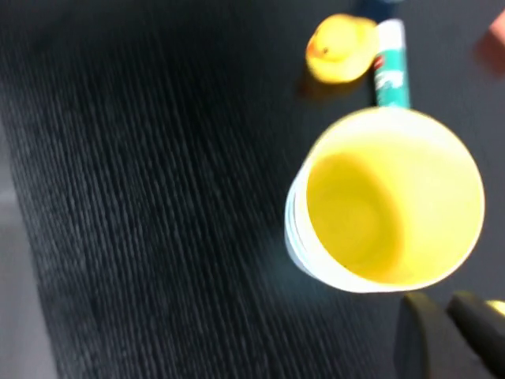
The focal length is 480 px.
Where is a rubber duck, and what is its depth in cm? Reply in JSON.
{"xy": [342, 46], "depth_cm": 34.8}
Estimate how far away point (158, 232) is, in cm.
32.4
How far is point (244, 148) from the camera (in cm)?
34.9
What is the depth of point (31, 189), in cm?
32.5
